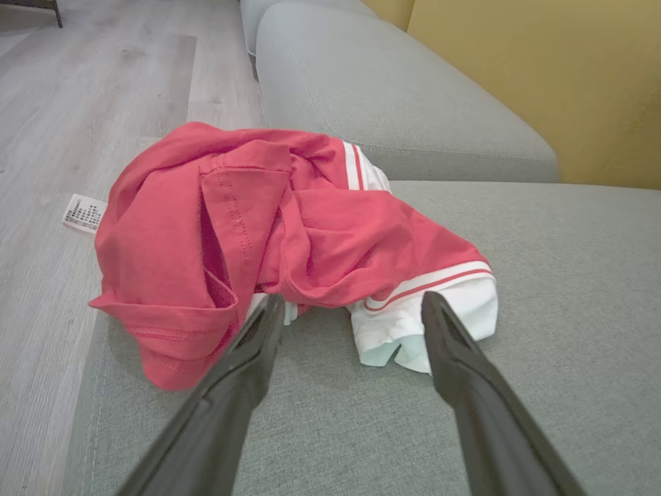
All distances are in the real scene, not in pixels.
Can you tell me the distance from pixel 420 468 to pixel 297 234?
17.4 centimetres

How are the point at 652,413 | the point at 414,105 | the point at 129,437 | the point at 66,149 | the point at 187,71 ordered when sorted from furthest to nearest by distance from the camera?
the point at 187,71 > the point at 66,149 > the point at 414,105 > the point at 652,413 > the point at 129,437

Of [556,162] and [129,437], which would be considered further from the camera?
[556,162]

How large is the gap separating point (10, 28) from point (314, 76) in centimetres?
187.4

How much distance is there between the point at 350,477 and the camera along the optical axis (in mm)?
212

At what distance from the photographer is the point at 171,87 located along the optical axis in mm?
1477

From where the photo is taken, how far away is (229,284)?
9.04 inches

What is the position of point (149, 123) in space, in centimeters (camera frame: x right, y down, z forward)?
(-63.3, -43.5, 123.0)

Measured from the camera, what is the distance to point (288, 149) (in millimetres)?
292

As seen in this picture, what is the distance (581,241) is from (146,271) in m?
0.512

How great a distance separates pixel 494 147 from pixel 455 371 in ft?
2.366

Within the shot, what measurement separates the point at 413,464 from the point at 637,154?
2.778 ft

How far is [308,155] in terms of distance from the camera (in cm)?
30.5

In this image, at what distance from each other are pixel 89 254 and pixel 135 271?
68.7 cm

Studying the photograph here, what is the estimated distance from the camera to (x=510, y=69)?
0.924m

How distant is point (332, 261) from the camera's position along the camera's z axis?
9.76 inches

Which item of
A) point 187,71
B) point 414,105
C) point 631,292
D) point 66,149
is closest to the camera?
point 631,292

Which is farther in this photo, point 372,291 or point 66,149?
point 66,149

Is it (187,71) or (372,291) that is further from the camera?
(187,71)

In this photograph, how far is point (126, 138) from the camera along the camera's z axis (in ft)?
3.734

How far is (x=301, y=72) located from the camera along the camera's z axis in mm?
835

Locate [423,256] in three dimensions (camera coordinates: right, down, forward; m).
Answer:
(0.079, 0.008, 0.288)

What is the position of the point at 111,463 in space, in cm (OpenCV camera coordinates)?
(-14.0, 13.8, 22.3)
